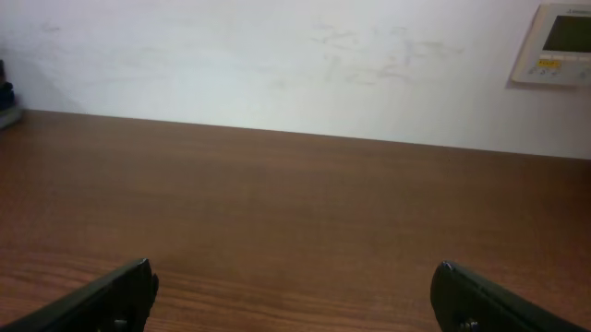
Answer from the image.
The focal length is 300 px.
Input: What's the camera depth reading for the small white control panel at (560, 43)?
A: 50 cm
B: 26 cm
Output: A
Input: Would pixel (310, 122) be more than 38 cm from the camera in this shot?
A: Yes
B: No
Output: A
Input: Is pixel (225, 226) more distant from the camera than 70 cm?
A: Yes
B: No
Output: B
